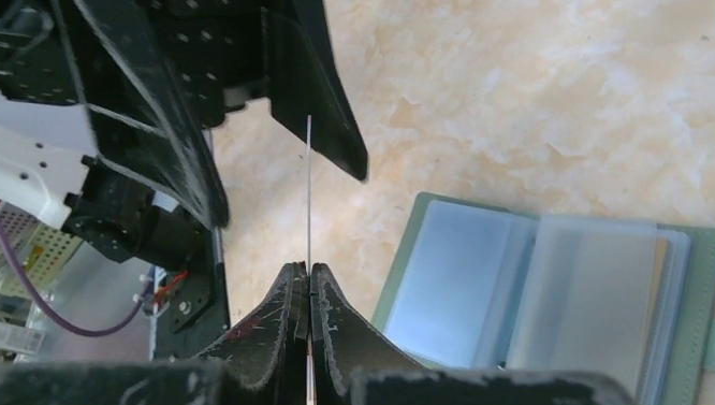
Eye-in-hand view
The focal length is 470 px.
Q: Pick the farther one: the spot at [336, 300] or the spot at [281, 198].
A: The spot at [281, 198].
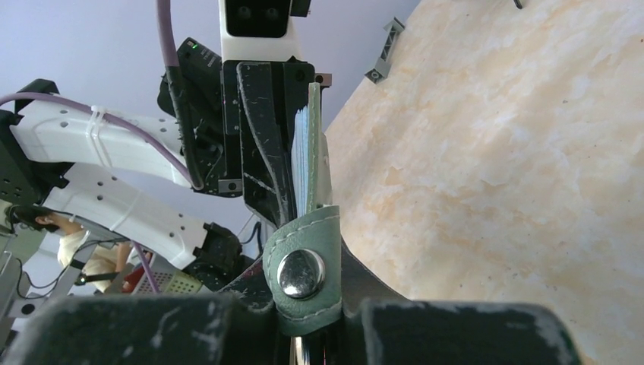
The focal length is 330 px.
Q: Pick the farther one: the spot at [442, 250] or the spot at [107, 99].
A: The spot at [107, 99].
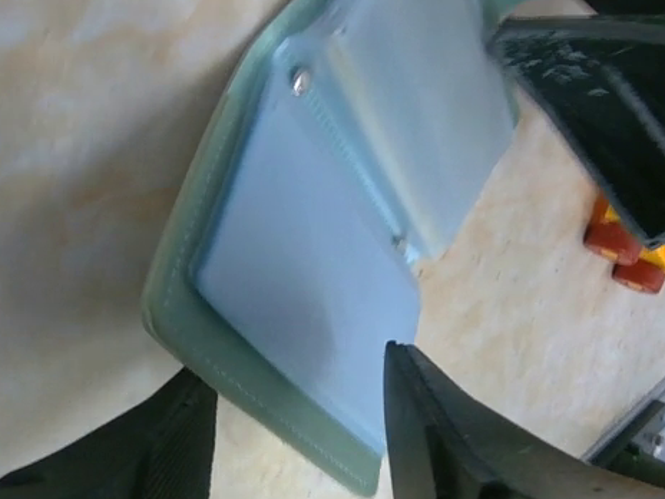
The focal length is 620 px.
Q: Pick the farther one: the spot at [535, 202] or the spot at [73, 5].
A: The spot at [535, 202].
